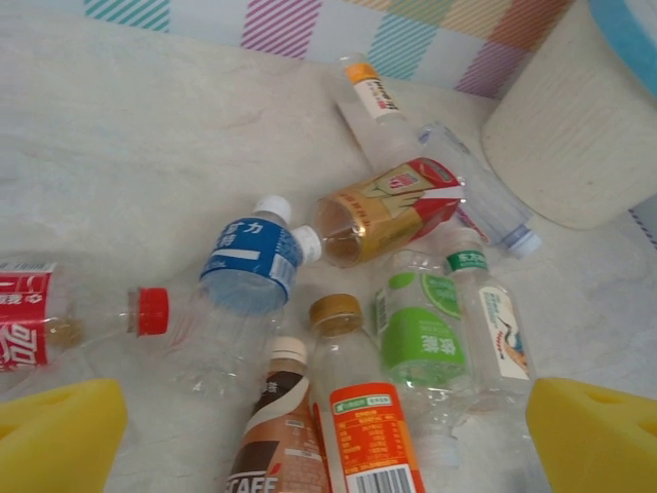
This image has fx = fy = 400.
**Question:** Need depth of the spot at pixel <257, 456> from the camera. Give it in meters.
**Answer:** 0.219 meters or so.

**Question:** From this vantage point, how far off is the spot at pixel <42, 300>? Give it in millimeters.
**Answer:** About 210 millimeters from the camera.

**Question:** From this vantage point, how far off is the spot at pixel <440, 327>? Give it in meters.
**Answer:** Around 0.295 meters.

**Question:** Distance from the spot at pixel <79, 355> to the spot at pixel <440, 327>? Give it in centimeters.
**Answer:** Roughly 24.6 centimeters in a straight line.

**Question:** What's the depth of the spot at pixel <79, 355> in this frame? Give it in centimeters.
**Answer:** Roughly 25.6 centimeters.

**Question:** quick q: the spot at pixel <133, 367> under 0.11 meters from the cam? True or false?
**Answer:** false

